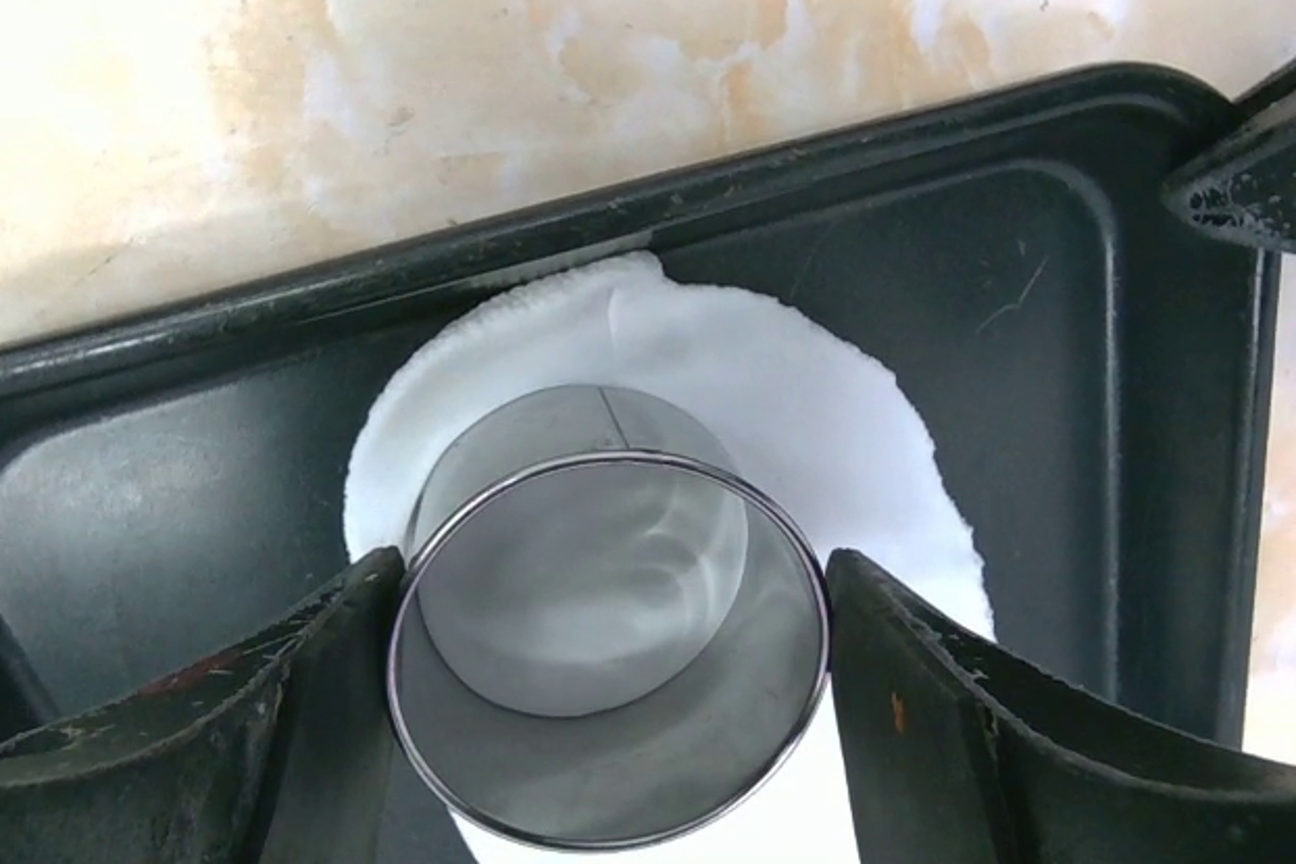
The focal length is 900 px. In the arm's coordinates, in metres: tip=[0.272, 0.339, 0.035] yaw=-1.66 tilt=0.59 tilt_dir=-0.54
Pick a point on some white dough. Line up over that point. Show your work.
White dough: pixel (803, 407)
Going straight down, the gripper lands at: (600, 532)
Error right in the picture ≈ 0.039 m
Error up in the picture ≈ 0.021 m
Picture right, in the arm's axes = (cos(yaw), sin(yaw)) = (cos(-1.66), sin(-1.66)) = (-0.089, -0.996)
Picture up, in the arm's axes = (-sin(yaw), cos(yaw)) = (0.996, -0.089)
Move = error right · picture right + error up · picture up = 0.039 · (-0.089, -0.996) + 0.021 · (0.996, -0.089) = (0.017, -0.041) m
Goal = tip + move = (0.272, 0.339) + (0.017, -0.041) = (0.289, 0.298) m
Length of the move = √(0.017² + (-0.041)²) = 0.044 m
Lined up before the move (within 0.02 m)? 0.044 ≥ 0.02, so no
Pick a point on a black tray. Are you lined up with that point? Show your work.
Black tray: pixel (53, 513)
Going straight down, the gripper lands at: (600, 532)
Error right in the picture ≈ -0.087 m
Error up in the picture ≈ 0.011 m
Picture right, in the arm's axes = (cos(yaw), sin(yaw)) = (cos(-1.66), sin(-1.66)) = (-0.089, -0.996)
Picture up, in the arm's axes = (-sin(yaw), cos(yaw)) = (0.996, -0.089)
Move = error right · picture right + error up · picture up = -0.087 · (-0.089, -0.996) + 0.011 · (0.996, -0.089) = (0.019, 0.086) m
Goal = tip + move = (0.272, 0.339) + (0.019, 0.086) = (0.291, 0.425) m
Length of the move = √(0.019² + 0.086²) = 0.088 m
Lined up (within 0.02 m)? 0.088 ≥ 0.02, so no
